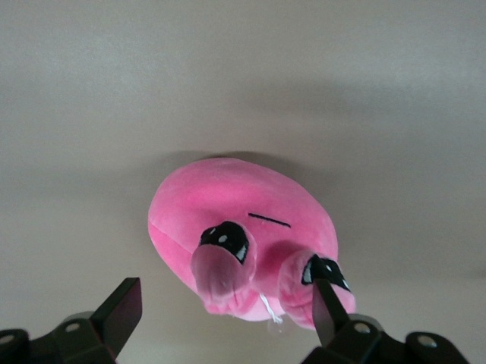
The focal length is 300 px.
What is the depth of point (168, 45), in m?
0.30
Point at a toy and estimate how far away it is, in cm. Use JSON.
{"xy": [240, 231], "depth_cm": 19.4}
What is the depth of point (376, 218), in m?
0.38
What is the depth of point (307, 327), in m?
0.18
